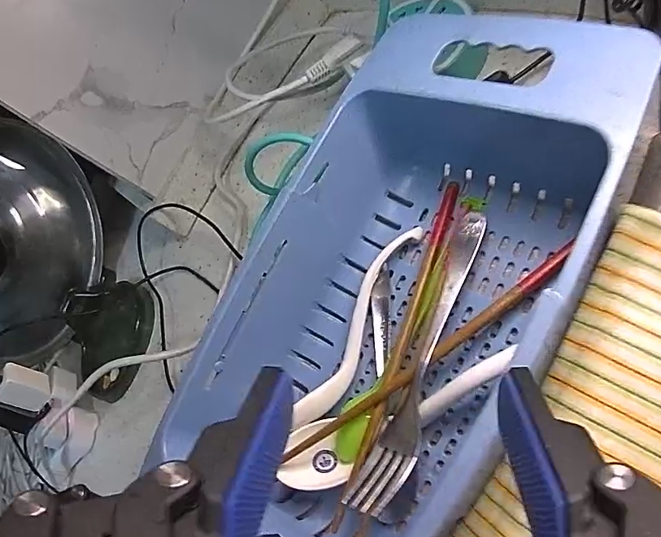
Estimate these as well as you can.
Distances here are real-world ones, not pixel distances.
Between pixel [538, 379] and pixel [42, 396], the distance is 479mm.
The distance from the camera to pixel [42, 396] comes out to 457mm.
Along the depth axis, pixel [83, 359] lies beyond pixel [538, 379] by 322mm.
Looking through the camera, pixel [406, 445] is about 246mm away.
